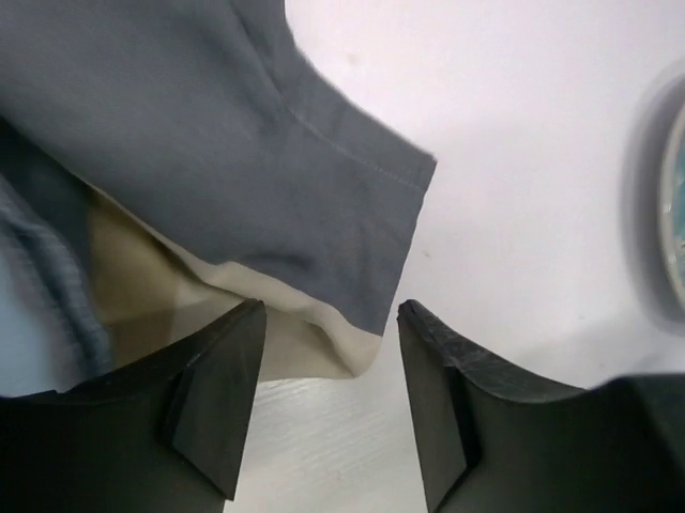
> Say which is more distant from the camera: the spot at pixel (649, 248) or the spot at pixel (28, 155).
the spot at pixel (649, 248)
> Say which is more distant from the camera: the spot at pixel (210, 50) or the spot at pixel (207, 352).
the spot at pixel (210, 50)
> Say which is more distant from the camera: the spot at pixel (6, 371) or the spot at pixel (362, 96).
the spot at pixel (362, 96)
> What's the range from the camera to the spot at pixel (337, 345)?
approximately 200 millimetres
> If I drew a straight line from the spot at pixel (6, 371) to the spot at pixel (207, 352), how long would it be?
approximately 52 millimetres
> Tell me how far it is between the spot at pixel (337, 345) and the spot at pixel (28, 155).
approximately 138 millimetres
